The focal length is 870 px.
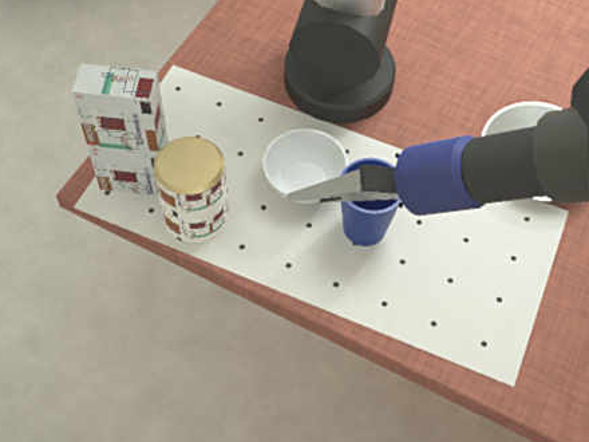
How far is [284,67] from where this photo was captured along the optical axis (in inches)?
43.08

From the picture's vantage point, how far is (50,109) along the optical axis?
1.886 meters

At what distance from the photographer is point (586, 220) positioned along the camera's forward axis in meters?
1.026

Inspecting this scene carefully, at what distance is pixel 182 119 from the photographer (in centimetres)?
108.6

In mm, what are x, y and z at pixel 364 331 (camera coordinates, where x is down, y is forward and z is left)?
(119, 945, -76)

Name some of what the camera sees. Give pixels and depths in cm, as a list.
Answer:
- box [121,125]: 91.6 cm
- bowl [303,161]: 105.3 cm
- can [192,189]: 90.3 cm

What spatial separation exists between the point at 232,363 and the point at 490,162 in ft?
3.407

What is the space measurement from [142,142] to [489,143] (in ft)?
1.400

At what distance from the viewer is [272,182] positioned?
3.261 feet

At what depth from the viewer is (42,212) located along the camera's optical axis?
5.750ft

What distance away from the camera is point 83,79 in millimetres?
886

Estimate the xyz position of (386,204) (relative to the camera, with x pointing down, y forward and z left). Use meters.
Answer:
(-0.019, 0.992, -0.105)

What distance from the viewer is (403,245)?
1.001m
